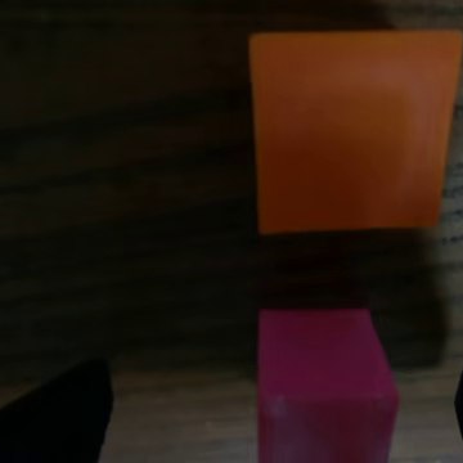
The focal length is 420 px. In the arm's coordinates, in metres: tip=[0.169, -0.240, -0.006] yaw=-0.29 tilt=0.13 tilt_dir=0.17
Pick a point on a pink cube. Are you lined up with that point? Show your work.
Pink cube: pixel (329, 398)
Where the gripper would land: (278, 366)
Gap right in the picture ≈ 0.008 m
Gap up in the picture ≈ 0.016 m (measured in the arm's xy plane; from this camera angle, the point appears below the landing spot)
Picture right, in the arm's axes = (cos(yaw), sin(yaw)) = (cos(-0.29), sin(-0.29)) = (0.958, -0.286)
Picture up, in the arm's axes = (-sin(yaw), cos(yaw)) = (0.286, 0.958)
Move = gap right * picture right + gap up * picture up = 0.008 * (0.958, -0.286) + 0.016 * (0.286, 0.958) = (0.012, 0.013) m
New position = tip + move = (0.169, -0.240) + (0.012, 0.013) = (0.181, -0.227) m
Distance to move = sqrt(0.012^2 + 0.013^2) = 0.018 m
Lined up (within 0.02 m)? 0.018 < 0.02, so yes
